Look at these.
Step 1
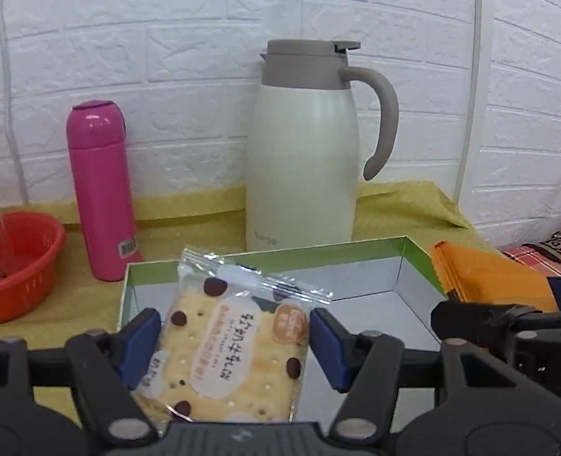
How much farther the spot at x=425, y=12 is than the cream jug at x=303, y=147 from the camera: 8.4 centimetres.
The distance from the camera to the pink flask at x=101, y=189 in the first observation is 37.3 centimetres.
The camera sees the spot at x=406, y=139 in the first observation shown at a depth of 55.6 centimetres.
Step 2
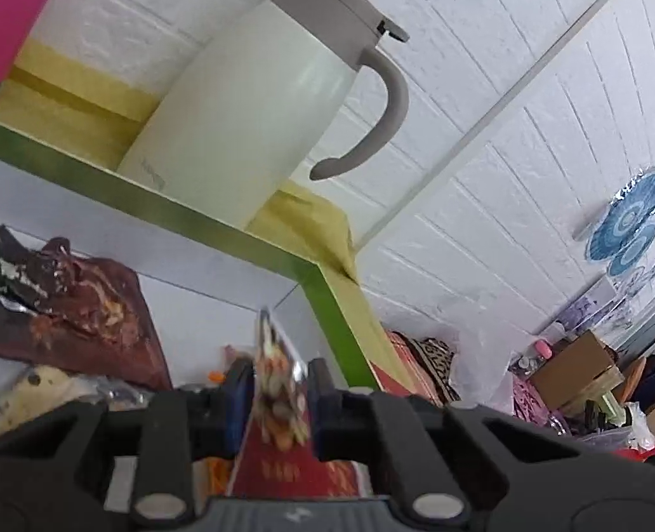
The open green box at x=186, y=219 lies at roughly 31.3 centimetres from the camera.
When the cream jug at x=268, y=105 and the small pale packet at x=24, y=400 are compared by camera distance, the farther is the cream jug.
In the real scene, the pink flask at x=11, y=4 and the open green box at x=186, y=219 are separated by 20.4 centimetres, point to point.
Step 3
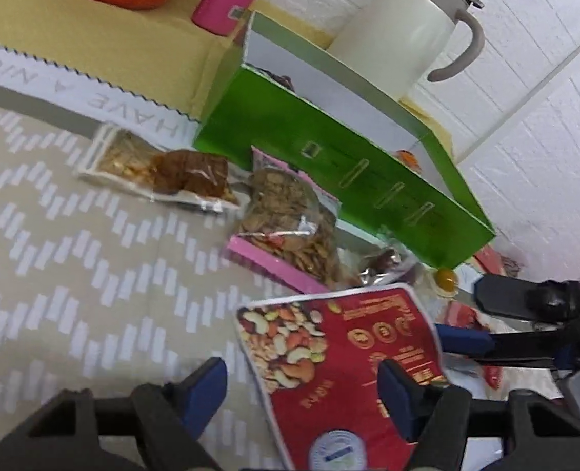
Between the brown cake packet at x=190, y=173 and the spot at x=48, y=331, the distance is 11.1 centimetres.
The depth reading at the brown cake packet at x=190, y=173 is 20.2 centimetres.
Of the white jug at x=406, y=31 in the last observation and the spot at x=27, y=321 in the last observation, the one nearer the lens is the spot at x=27, y=321 in the last observation.
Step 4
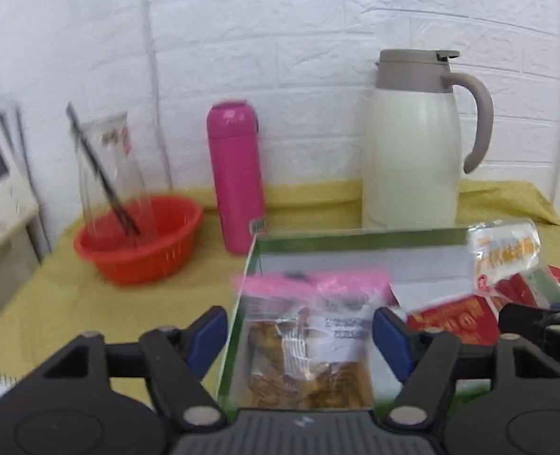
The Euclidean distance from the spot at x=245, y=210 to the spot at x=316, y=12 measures 29.0 centimetres.
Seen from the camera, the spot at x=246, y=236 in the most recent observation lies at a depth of 46.5 centimetres.
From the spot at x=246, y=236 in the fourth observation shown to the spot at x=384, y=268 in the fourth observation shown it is 18.7 centimetres.
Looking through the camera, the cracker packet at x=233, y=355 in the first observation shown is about 13.3 centimetres away.
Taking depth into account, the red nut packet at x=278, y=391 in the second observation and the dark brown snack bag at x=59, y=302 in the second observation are 15.8 centimetres apart.
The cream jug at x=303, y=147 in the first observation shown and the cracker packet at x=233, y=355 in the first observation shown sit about 28.8 centimetres from each other.
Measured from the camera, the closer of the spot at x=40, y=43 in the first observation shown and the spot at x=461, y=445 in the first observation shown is the spot at x=461, y=445 in the first observation shown.
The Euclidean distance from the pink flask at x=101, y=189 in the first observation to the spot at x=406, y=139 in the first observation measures 43.0 centimetres.
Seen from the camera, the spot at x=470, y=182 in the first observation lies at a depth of 62.1 centimetres.
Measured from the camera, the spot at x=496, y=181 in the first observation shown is 65.0 centimetres away.
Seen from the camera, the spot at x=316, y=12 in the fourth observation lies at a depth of 41.6 centimetres.
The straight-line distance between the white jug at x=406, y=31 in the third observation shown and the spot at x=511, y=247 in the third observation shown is 75.7 centimetres.
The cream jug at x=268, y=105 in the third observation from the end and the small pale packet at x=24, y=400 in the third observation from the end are 26.8 centimetres apart.
